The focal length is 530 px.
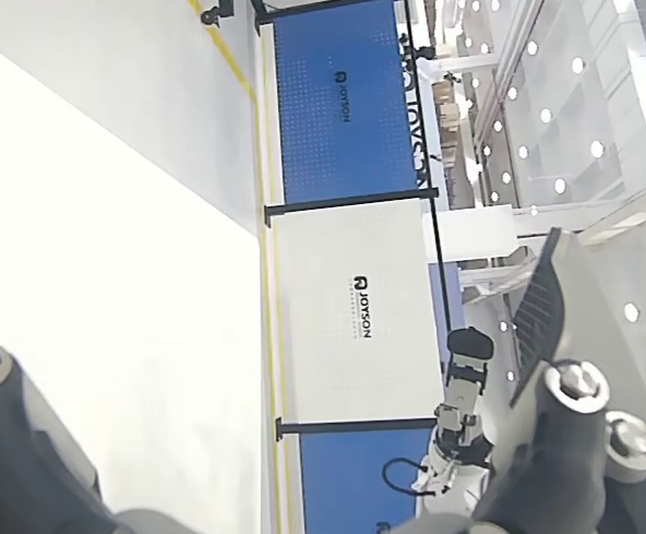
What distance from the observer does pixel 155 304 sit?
56.1 cm

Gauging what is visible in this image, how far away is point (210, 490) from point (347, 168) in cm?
310.2

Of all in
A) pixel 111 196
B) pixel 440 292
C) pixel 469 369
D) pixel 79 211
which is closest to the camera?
pixel 79 211

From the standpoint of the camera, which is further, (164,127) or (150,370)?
(164,127)

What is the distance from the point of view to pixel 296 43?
385.7 centimetres

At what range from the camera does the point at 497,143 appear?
22.020 feet

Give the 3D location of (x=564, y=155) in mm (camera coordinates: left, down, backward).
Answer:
(-2925, -1343, -6320)

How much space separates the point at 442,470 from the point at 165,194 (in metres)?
0.491

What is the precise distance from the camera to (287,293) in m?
3.570

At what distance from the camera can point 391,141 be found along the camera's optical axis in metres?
3.606

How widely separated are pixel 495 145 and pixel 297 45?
3745 millimetres

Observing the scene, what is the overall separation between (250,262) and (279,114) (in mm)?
3059

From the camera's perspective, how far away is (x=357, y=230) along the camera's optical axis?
3522 millimetres

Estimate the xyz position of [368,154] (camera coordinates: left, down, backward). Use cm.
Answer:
(-31.6, -78.2, -361.7)

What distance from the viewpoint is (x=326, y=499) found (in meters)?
3.314

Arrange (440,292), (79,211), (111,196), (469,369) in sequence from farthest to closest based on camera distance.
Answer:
(440,292), (469,369), (111,196), (79,211)

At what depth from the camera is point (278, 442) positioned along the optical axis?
11.081 feet

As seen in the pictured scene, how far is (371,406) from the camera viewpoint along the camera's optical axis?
10.967 ft

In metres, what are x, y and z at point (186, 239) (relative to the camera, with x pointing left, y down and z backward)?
(0.172, -0.034, -0.651)

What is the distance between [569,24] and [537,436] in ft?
22.737

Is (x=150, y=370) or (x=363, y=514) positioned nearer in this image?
(x=150, y=370)

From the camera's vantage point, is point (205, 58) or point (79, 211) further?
point (205, 58)

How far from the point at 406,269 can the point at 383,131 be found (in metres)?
0.988
